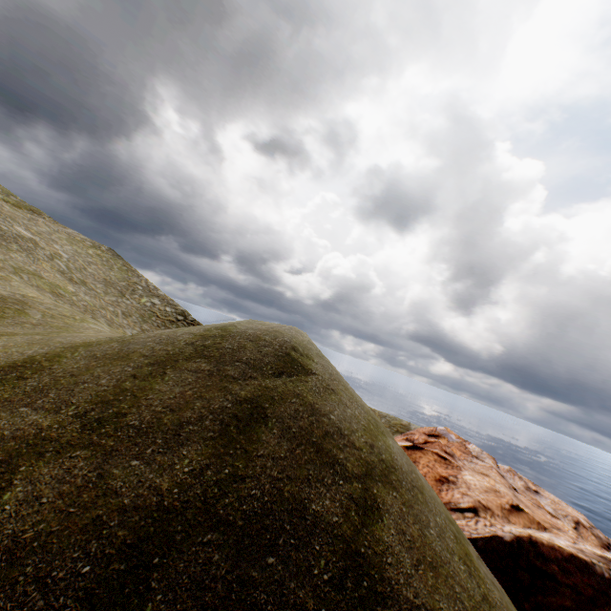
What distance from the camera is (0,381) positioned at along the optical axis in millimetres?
7227

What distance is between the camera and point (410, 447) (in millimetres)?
17906

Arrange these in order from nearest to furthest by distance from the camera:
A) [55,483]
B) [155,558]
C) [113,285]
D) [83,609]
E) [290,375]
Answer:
[83,609] → [155,558] → [55,483] → [290,375] → [113,285]

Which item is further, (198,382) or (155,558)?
(198,382)

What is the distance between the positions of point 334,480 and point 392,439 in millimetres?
4349

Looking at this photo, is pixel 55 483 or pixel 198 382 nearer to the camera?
pixel 55 483

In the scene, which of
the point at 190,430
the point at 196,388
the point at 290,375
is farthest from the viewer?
the point at 290,375

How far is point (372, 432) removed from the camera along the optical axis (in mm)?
8688

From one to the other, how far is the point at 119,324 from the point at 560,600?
31961 mm

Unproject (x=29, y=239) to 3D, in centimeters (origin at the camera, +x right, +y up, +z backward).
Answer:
(-2320, 557, -2564)

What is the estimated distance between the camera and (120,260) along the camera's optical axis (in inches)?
1578

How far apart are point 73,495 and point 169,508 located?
1593 mm

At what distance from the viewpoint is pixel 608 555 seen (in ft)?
42.1

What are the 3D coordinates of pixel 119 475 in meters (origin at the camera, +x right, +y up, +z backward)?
(-3.35, -3.08, -5.52)

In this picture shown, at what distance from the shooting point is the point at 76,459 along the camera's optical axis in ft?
18.6

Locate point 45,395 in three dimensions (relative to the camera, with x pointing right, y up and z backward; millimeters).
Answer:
(-5928, -2056, -6961)

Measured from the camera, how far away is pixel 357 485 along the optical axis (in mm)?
6637

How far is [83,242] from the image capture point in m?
37.8

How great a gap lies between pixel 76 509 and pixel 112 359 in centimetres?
435

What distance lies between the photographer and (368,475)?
7.03 metres

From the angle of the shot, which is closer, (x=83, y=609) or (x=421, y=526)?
(x=83, y=609)

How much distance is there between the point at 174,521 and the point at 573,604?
1524 cm

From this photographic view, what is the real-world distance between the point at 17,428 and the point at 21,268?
19.8m
